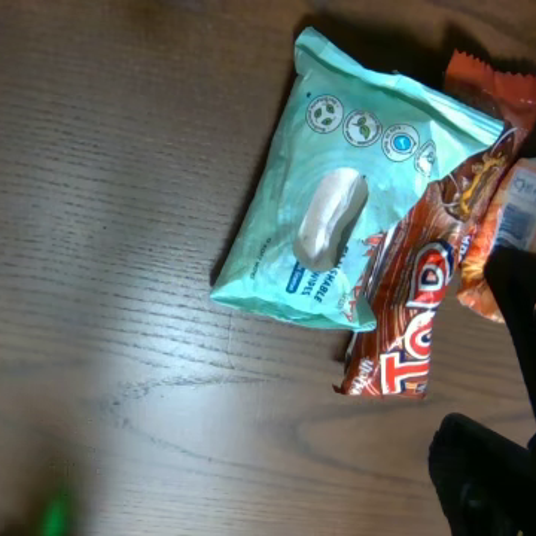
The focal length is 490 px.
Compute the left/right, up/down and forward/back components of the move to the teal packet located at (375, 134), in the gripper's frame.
6.6 cm right, then 3.8 cm up, then 11.2 cm forward
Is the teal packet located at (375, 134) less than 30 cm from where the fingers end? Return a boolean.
true
